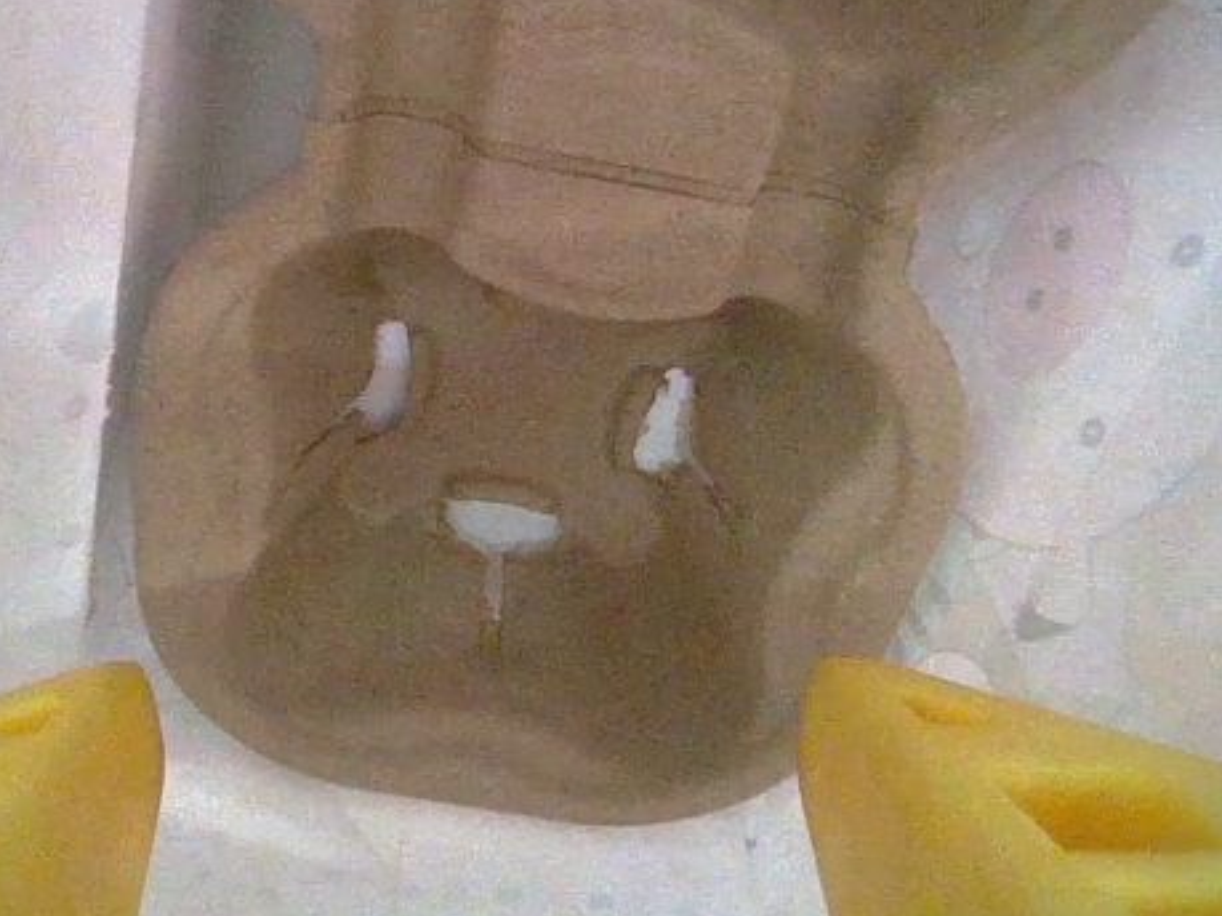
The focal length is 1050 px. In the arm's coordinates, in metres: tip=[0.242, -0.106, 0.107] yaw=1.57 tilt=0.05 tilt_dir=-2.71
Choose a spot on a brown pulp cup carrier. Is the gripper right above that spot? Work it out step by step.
Brown pulp cup carrier: pixel (613, 153)
Going straight down, the gripper lands at: (484, 322)
Offset right in the image ≈ 0.015 m
Offset up in the image ≈ 0.041 m
Image right, in the arm's axes = (cos(yaw), sin(yaw)) = (cos(1.57), sin(1.57)) = (0.001, 1.000)
Image up, in the arm's axes = (-sin(yaw), cos(yaw)) = (-1.000, 0.001)
Move = offset right × image right + offset up × image up = 0.015 × (0.001, 1.000) + 0.041 × (-1.000, 0.001) = (-0.041, 0.015) m
Target = tip + move = (0.242, -0.106) + (-0.041, 0.015) = (0.201, -0.091) m
Distance to move = √((-0.041)² + 0.015²) = 0.044 m
Lined up (within 0.02 m)? 0.044 ≥ 0.02, so no
